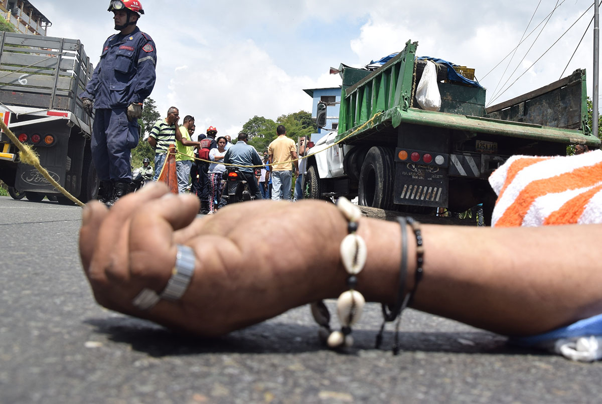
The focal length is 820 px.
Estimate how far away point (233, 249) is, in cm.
47.3
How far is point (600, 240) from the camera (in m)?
0.51
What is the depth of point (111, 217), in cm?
47.4
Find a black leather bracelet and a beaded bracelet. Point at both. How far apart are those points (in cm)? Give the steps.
Black leather bracelet: at (401, 275), depth ~ 49.0 cm
Beaded bracelet: at (348, 297), depth ~ 48.6 cm
Difference in the image plane ~ 3.4 cm
Depth difference = 49.0 - 48.6 = 0.4 cm
Total distance = sqrt(difference in the image plane**2 + depth difference**2) = sqrt(3.4**2 + 0.4**2) = 3.4 cm
